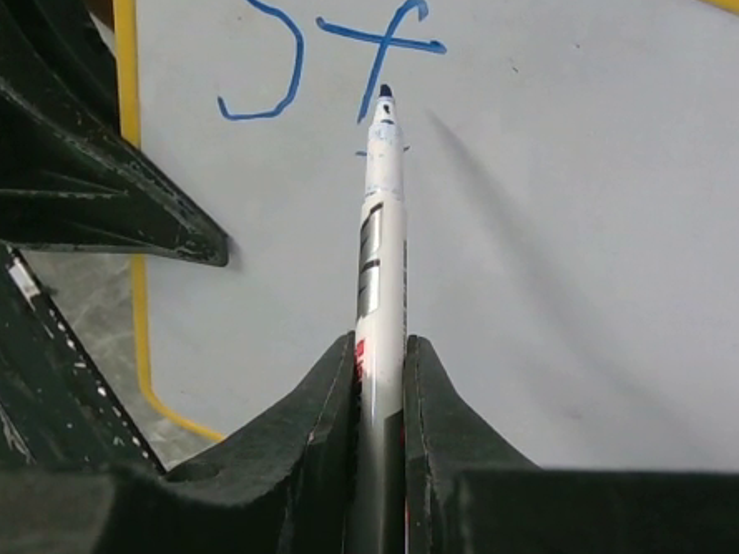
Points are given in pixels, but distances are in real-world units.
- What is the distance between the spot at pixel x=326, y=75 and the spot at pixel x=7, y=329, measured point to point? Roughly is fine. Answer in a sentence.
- The vector from the spot at pixel x=326, y=75 to the spot at pixel x=7, y=329 has a length of 34 cm.
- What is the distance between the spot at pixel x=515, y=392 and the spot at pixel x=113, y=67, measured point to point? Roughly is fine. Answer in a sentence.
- The vector from the spot at pixel x=515, y=392 to the spot at pixel x=113, y=67 has a length of 18 cm.
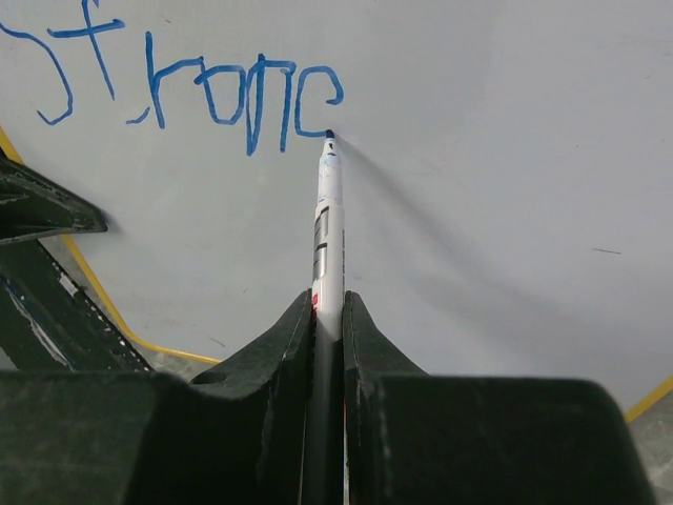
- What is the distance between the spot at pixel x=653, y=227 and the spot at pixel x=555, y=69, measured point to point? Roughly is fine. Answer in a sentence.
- The vector from the spot at pixel x=653, y=227 to the spot at pixel x=555, y=69 has a length of 7 cm.
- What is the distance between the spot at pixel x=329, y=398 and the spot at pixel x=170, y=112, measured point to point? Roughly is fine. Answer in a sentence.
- The vector from the spot at pixel x=329, y=398 to the spot at pixel x=170, y=112 has a length of 13 cm.
